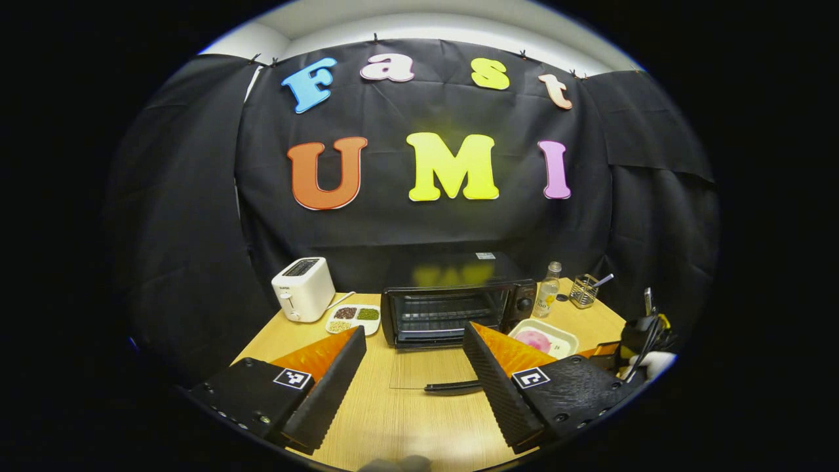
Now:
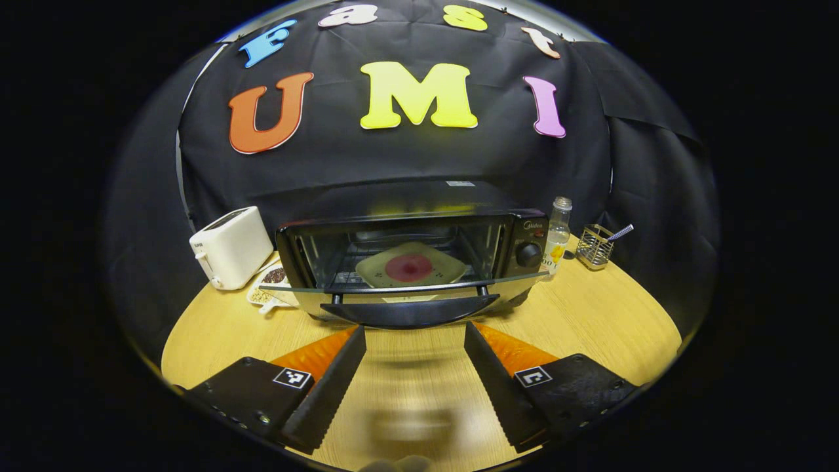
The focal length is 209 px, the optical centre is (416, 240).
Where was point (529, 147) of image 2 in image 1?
[539, 210]
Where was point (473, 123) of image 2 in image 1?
[495, 195]
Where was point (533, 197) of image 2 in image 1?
[541, 253]
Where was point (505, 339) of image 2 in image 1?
[503, 340]
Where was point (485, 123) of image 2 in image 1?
[504, 193]
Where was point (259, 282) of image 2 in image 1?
[332, 317]
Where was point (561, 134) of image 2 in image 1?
[566, 195]
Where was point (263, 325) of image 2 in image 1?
hidden
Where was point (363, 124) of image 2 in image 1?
[411, 197]
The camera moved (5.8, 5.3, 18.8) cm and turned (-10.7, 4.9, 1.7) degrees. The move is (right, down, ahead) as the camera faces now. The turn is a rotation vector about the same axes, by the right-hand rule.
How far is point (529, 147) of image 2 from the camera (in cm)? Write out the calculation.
Same point in image 1: (539, 210)
Lens distortion: too large to triangulate
Depth by eye ≈ 53.5 cm
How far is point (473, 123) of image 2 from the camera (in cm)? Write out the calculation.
Same point in image 1: (495, 195)
Lens distortion: too large to triangulate
Depth by eye ≈ 49.9 cm
